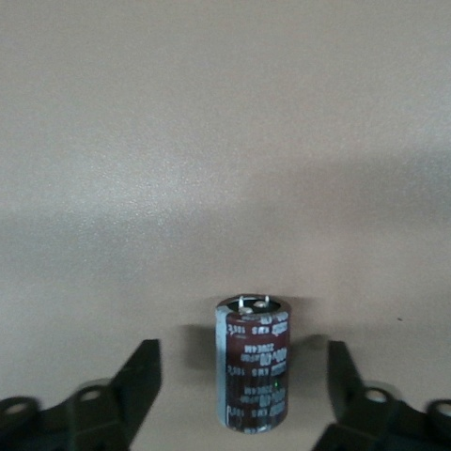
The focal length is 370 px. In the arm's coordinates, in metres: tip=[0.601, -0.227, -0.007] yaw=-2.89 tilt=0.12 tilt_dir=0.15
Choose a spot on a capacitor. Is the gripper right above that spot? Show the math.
Capacitor: pixel (253, 365)
Spot straight below the gripper: (243, 367)
Error right in the picture ≈ 0.010 m
Error up in the picture ≈ 0.014 m
Picture right, in the arm's axes = (cos(yaw), sin(yaw)) = (cos(-2.89), sin(-2.89)) = (-0.969, -0.249)
Picture up, in the arm's axes = (-sin(yaw), cos(yaw)) = (0.249, -0.969)
Move = error right × picture right + error up × picture up = 0.010 × (-0.969, -0.249) + 0.014 × (0.249, -0.969) = (-0.006, -0.016) m
Target = tip + move = (0.601, -0.227) + (-0.006, -0.016) = (0.595, -0.243) m
Length of the move = √((-0.006)² + (-0.016)²) = 0.017 m
Lined up (within 0.02 m)? 0.017 < 0.02, so yes
